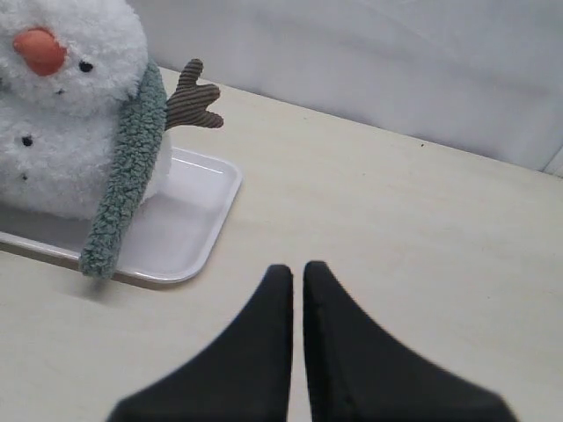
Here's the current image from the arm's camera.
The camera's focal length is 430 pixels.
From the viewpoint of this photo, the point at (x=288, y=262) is 0.394 m away.
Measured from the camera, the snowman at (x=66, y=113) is 0.307 m away.
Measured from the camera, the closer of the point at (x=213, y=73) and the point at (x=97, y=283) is the point at (x=97, y=283).
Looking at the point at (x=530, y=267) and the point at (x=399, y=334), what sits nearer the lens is the point at (x=399, y=334).
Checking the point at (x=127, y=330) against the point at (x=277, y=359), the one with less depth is the point at (x=277, y=359).
